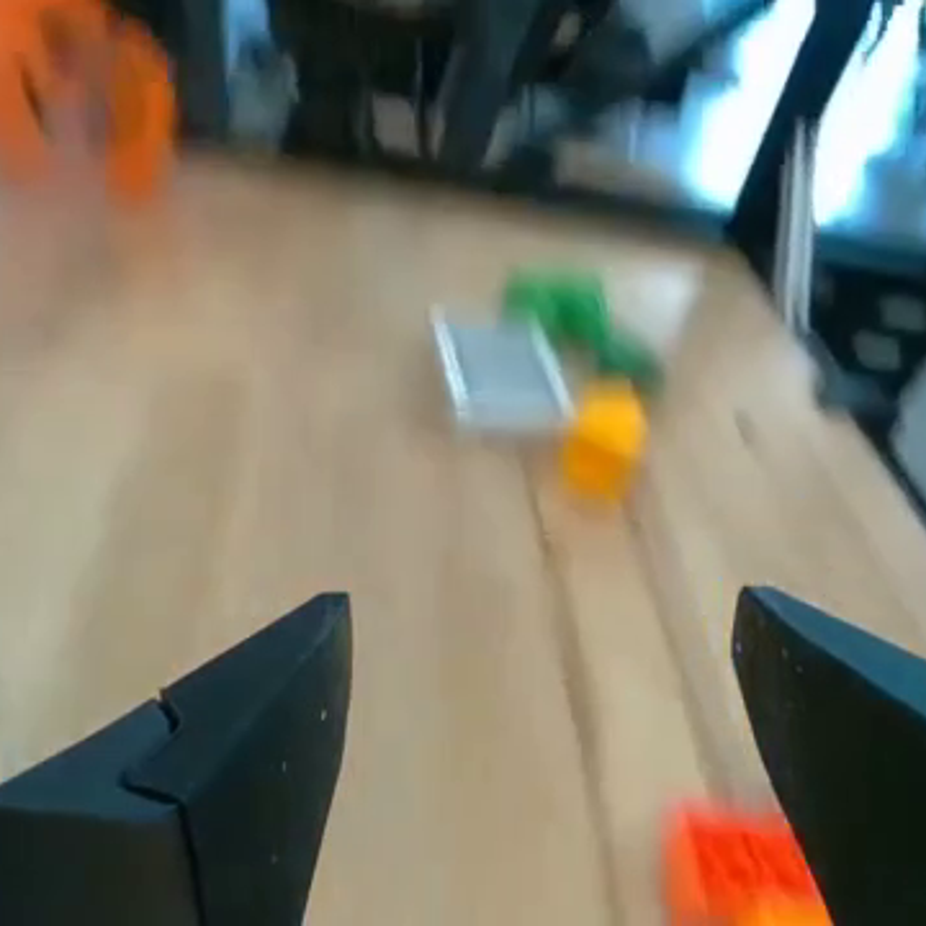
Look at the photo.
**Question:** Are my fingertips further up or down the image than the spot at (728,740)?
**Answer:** Up.

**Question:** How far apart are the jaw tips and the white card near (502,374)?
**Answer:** 348 millimeters.

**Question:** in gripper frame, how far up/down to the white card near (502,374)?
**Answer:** Down by 49 millimeters.

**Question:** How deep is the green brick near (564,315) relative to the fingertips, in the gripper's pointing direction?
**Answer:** 423 millimeters.

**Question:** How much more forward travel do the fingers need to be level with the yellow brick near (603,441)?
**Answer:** 292 millimeters.

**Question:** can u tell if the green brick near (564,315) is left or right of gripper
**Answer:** Right.

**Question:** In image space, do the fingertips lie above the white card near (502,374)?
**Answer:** No.

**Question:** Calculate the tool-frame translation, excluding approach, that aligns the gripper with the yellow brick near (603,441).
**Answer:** Right by 57 millimeters, down by 69 millimeters.

